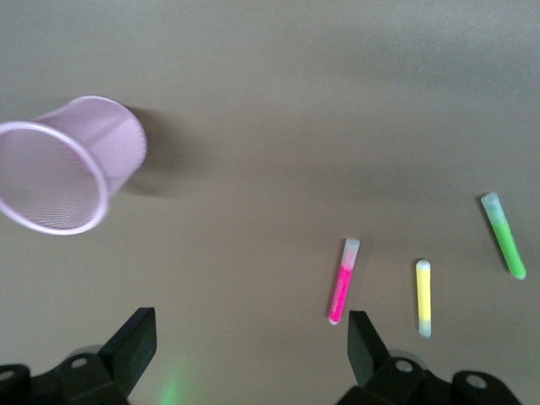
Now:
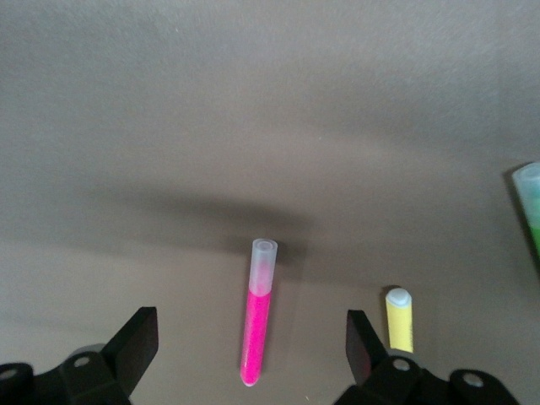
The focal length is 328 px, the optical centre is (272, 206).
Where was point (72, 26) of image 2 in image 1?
[266, 142]
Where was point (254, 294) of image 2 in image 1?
[345, 269]
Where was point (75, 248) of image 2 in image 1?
[239, 251]
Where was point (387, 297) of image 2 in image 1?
[417, 266]
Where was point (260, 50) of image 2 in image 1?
[359, 149]
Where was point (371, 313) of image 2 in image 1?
[407, 275]
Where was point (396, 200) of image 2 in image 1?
[422, 214]
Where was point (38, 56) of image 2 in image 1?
[244, 156]
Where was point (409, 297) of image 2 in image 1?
[429, 266]
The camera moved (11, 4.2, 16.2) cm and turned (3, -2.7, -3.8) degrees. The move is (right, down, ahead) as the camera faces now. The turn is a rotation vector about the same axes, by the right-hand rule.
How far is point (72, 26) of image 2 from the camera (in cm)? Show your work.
Match in image 1: (266, 142)
Lens distortion: small
Corrected for the turn = (266, 142) rotated by (-3, 2.7, 3.8) degrees = (285, 160)
Disparity in x = 285 − 72 = 213 px
Pixels from centre = 285 − 272 = 13 px
Depth = (focal length × move right − pixels from centre × move ahead) ÷ disparity = (328 × 11 − 13 × 16.2) ÷ 213 = (3608 − 210.6) ÷ 213 = 3397.4 ÷ 213 = 16.0 cm
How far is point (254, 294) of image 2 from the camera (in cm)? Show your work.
Match in image 1: (345, 269)
Lens distortion: small
Corrected for the turn = (345, 269) rotated by (-3, 2.7, 3.8) degrees = (357, 293)
Disparity in x = 357 − 254 = 103 px
Pixels from centre = 357 − 272 = 85 px
Depth = (focal length × move right − pixels from centre × move ahead) ÷ disparity = (328 × 11 − 85 × 16.2) ÷ 103 = (3608 − 1377) ÷ 103 = 2231 ÷ 103 = 21.7 cm
